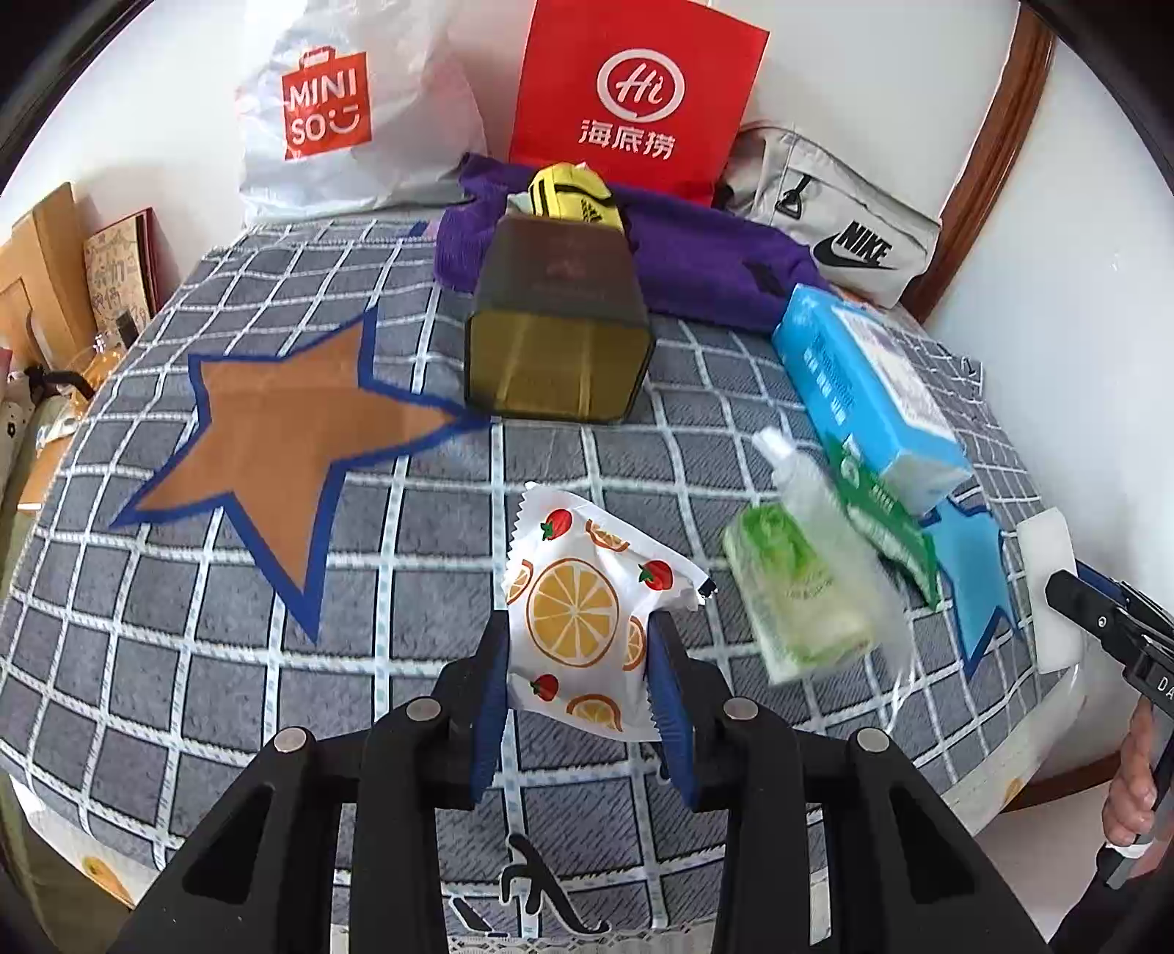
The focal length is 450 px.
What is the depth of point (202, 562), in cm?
13.9
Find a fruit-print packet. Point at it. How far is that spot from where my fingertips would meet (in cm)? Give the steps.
Where the fingertips would meet: pixel (579, 627), depth ~ 13.1 cm
Fruit-print packet: pixel (585, 577), depth ~ 12.1 cm
Ahead = object depth - fingertip depth = 12.1 - 13.1 = -1.0 cm
Right of the fingertips ~ 0.2 cm
Down from the fingertips ~ -1.6 cm
Straight-line distance = sqrt(ahead**2 + right**2 + down**2) = sqrt((-1.0)**2 + 0.2**2 + (-1.6)**2) = 1.9 cm
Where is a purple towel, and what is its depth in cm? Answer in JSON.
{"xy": [748, 260], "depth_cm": 40.6}
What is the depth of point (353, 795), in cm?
6.1
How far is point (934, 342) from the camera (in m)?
0.464
